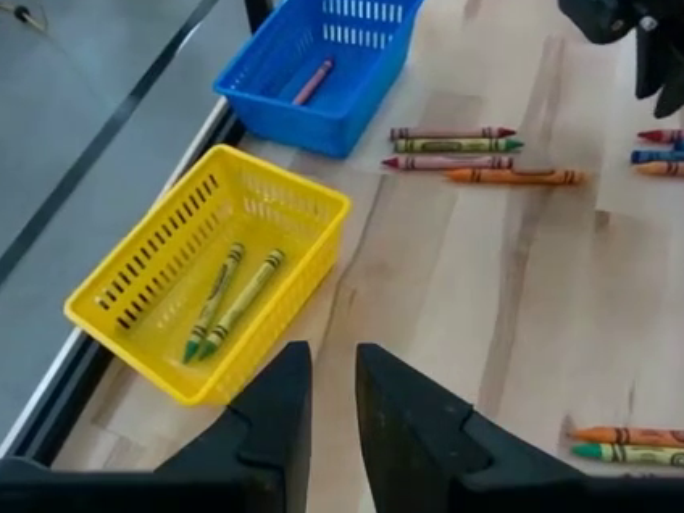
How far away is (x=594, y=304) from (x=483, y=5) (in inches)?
12.25

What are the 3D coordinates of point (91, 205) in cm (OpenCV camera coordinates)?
(-77.7, -15.8, 154.8)

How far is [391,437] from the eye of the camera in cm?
8.1

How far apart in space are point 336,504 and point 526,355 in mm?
138

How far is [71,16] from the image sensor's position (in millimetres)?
2185

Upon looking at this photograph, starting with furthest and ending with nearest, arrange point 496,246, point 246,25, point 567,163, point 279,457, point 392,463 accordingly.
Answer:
point 246,25, point 567,163, point 496,246, point 392,463, point 279,457

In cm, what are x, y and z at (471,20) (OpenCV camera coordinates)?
(11.5, -21.2, 49.0)

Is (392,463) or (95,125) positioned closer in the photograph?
(392,463)

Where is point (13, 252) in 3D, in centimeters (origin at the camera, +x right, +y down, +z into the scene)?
(-99.3, -1.3, 147.9)

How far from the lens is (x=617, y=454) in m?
0.275

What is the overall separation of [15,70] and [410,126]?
2213 mm

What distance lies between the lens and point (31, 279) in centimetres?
141.1

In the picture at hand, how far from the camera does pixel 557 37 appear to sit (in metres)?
0.464

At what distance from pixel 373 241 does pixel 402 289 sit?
43mm

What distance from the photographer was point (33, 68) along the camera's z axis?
79.03 inches

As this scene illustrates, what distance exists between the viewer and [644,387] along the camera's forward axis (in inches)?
11.71

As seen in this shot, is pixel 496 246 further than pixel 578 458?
Yes

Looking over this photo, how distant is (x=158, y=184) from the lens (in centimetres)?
156.2

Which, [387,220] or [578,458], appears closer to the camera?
[578,458]

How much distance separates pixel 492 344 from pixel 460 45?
0.922 ft

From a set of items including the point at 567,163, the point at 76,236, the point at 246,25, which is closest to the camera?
the point at 567,163

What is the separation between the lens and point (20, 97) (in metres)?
1.909

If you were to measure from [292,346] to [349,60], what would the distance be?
0.417 meters
